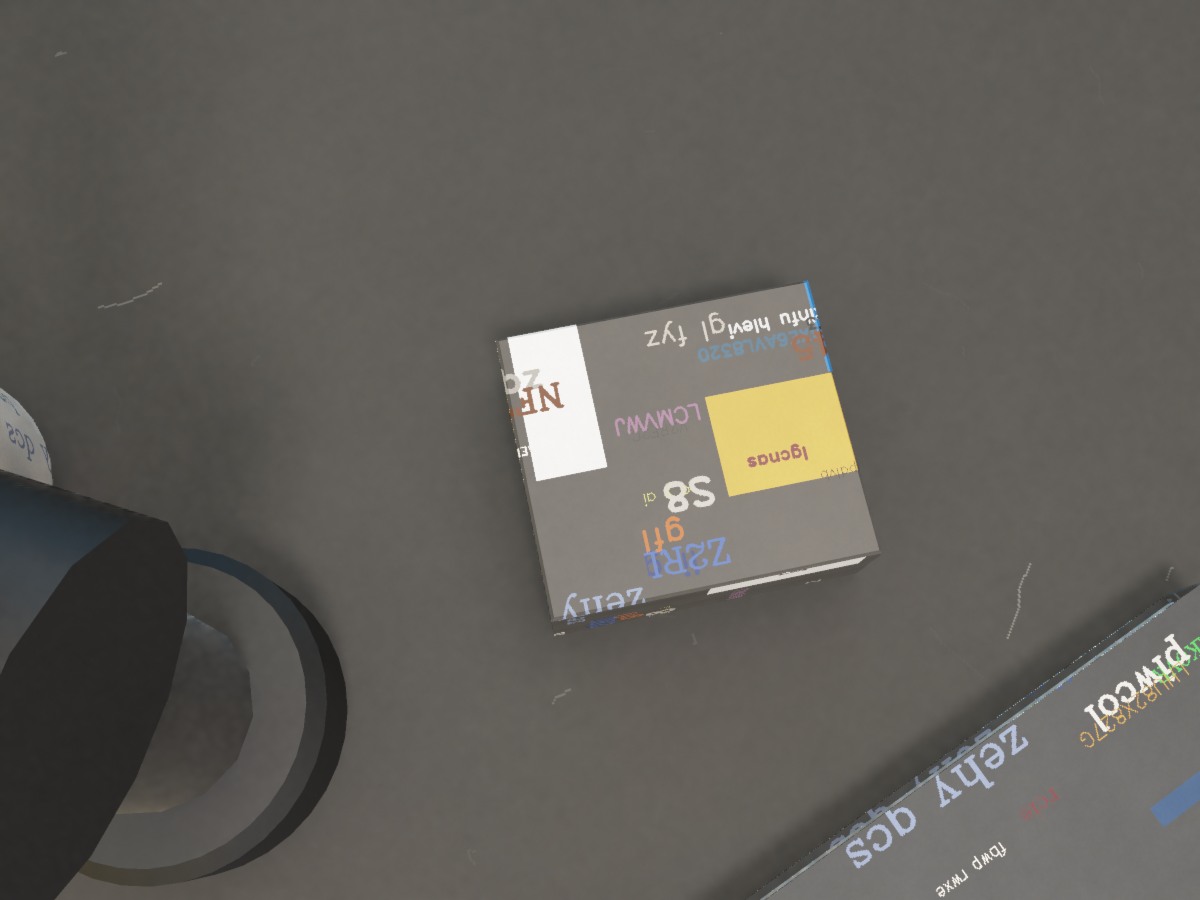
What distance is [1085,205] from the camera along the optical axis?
364mm

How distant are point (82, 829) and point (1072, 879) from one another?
0.23 metres

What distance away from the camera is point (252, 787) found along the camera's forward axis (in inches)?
11.12

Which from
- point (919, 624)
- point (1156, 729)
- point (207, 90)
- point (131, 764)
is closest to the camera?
point (131, 764)

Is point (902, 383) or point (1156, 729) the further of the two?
point (902, 383)

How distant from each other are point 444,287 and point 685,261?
0.07m

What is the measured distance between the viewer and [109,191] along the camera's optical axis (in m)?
0.36

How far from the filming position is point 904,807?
29.8 centimetres

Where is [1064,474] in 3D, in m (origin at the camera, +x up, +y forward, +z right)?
(-0.007, 0.342, 0.129)

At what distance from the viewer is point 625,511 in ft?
1.00

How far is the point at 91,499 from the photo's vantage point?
17.6cm

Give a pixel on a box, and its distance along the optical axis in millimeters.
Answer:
(685, 457), 309 millimeters

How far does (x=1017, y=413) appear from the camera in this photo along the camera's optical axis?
13.63 inches

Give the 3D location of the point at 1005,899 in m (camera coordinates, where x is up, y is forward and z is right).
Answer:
(-0.106, 0.292, 0.096)

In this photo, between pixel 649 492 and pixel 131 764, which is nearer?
pixel 131 764

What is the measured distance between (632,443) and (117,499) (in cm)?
14.2

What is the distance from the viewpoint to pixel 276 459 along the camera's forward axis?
1.113 feet

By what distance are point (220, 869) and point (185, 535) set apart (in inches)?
3.60
